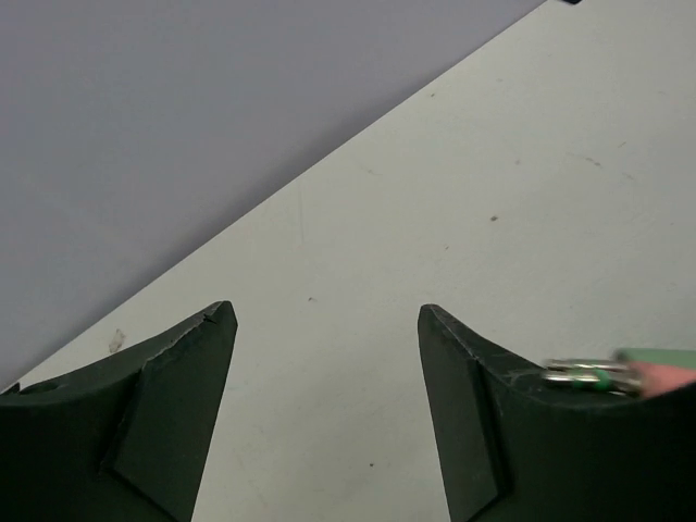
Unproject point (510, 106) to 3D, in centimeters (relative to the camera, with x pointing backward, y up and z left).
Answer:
(-49.1, 18.4, -19.8)

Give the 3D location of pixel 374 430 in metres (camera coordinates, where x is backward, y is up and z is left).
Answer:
(-0.377, -0.146, -0.031)

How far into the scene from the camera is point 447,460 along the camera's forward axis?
0.11 meters

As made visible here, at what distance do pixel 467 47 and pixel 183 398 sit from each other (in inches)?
23.10

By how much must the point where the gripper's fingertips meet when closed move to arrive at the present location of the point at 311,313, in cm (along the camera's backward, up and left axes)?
(-30.6, -3.5, 2.5)

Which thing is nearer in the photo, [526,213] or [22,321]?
[526,213]

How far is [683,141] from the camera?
0.40m

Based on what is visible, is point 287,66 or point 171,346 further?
point 287,66

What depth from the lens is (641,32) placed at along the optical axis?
18.75 inches

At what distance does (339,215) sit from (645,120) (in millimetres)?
329

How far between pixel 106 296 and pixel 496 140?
20.56 inches

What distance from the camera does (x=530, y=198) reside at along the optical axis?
0.43 meters

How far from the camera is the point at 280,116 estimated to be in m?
0.50

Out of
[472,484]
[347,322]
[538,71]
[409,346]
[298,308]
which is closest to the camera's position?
[472,484]

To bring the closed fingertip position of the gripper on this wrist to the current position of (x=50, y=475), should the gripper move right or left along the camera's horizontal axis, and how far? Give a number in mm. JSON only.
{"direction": "left", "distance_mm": 37}

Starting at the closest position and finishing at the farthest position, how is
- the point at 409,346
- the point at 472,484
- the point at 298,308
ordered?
the point at 472,484 < the point at 409,346 < the point at 298,308

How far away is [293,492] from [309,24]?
1.507ft

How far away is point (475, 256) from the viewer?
16.57 inches

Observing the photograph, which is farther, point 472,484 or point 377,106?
point 377,106

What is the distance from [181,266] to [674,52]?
0.62 metres

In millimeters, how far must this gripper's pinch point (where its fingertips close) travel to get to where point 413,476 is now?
262

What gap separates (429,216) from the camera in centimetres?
46.0

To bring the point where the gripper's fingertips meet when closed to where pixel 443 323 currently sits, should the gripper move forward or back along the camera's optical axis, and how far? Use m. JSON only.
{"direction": "back", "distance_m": 0.030}

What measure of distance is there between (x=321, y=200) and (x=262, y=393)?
235mm

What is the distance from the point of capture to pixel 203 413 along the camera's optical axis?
0.12 meters

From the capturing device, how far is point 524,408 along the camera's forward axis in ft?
0.21

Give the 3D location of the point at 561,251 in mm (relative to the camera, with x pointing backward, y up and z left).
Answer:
(-393, 12, -205)
